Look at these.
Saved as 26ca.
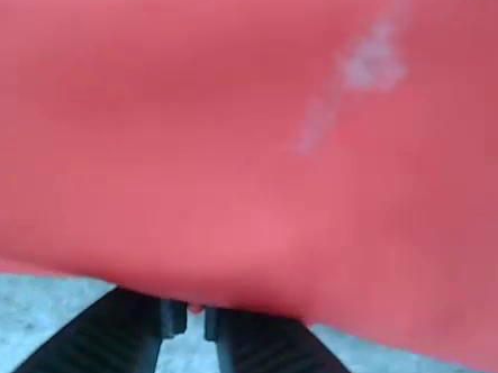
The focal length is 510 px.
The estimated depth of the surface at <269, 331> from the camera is 0.11 meters.
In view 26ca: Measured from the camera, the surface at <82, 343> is 0.10 meters away.
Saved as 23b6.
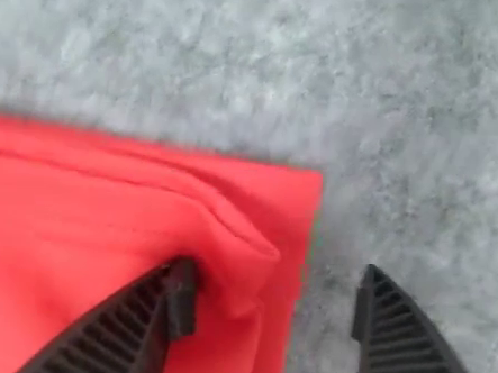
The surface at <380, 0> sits 0.12 meters from the camera.
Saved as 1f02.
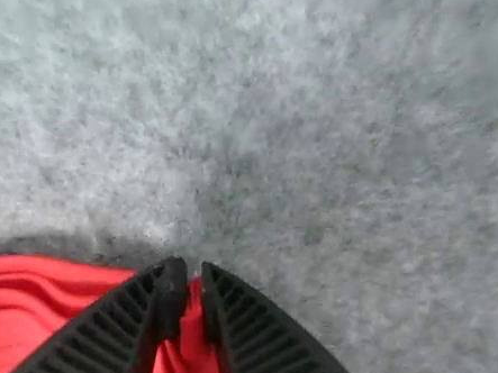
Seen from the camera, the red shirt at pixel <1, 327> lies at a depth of 0.12 meters.
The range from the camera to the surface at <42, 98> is 0.12 meters.
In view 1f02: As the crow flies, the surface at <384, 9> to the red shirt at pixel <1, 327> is 0.12 meters.
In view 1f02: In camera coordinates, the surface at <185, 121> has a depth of 0.12 meters.
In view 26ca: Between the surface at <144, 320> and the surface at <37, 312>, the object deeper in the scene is the surface at <37, 312>.
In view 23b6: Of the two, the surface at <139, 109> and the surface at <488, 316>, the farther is the surface at <488, 316>.
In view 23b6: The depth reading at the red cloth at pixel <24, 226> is 0.11 meters.
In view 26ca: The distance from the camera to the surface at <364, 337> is 0.12 meters.
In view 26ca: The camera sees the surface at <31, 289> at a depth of 0.12 meters.
